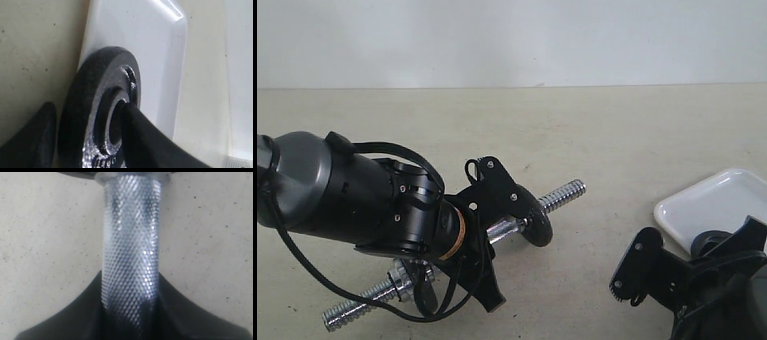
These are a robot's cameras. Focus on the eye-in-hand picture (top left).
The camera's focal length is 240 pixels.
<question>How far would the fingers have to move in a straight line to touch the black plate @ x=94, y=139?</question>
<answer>1.8cm</answer>
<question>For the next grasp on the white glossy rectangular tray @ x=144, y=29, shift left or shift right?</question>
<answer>Right</answer>
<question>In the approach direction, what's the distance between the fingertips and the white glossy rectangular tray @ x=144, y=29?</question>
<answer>12.0cm</answer>
